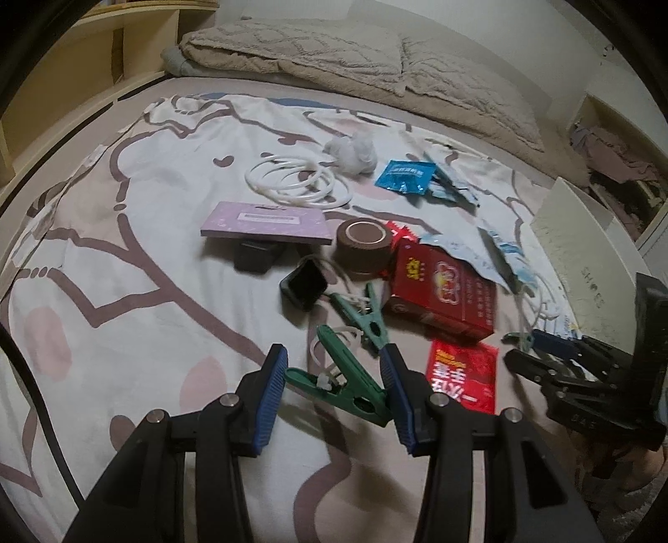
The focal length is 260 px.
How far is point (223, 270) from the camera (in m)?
0.170
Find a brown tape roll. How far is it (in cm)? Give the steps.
Position in the image: (363, 240)
Opposite edges: (336, 244), (391, 246)
Size in the image = √((391 − 336)² + (246 − 244)²) = 55 px
True size ≈ 3.9 cm
Depth = focal length × true size / size in the image = 260 × 3.9 / 55 = 18.4 cm
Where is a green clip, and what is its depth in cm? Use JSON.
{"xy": [360, 397], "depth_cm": 10.0}
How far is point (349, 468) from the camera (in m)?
0.113
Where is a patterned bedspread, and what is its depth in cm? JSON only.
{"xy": [128, 313], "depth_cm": 12.9}
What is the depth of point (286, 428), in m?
0.120
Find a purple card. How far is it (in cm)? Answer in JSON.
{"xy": [233, 219], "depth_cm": 17.6}
